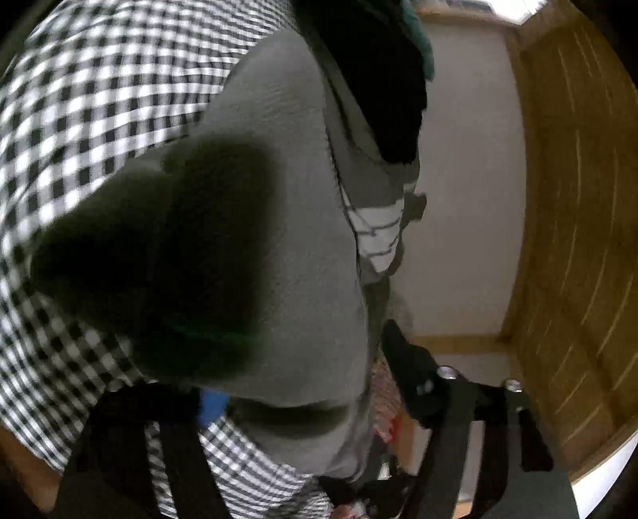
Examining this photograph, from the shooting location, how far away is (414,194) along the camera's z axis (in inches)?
39.48

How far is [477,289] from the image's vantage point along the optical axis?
122.0 cm

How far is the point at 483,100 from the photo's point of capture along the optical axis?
776 mm

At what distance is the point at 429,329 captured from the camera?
1.44 metres

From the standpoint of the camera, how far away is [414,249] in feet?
4.06

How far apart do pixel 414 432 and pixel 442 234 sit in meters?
1.05

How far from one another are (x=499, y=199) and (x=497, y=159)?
0.21 m

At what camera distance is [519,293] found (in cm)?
109.8

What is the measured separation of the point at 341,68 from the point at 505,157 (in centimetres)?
105.1

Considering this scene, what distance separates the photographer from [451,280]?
1.25 m

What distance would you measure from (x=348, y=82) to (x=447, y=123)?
0.86m

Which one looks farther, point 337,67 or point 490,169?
point 490,169

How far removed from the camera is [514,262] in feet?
3.47

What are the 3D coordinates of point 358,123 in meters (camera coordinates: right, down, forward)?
(0.080, -0.270, 0.410)

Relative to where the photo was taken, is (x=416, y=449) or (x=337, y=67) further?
(x=416, y=449)

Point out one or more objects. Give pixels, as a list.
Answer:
- grey knit garment [279,168]
- wooden door [578,200]
- black-and-white checked cloth [80,120]

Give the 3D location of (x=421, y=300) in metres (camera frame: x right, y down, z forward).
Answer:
(0.625, 0.210, 1.363)

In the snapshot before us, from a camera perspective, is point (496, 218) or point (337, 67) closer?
point (337, 67)
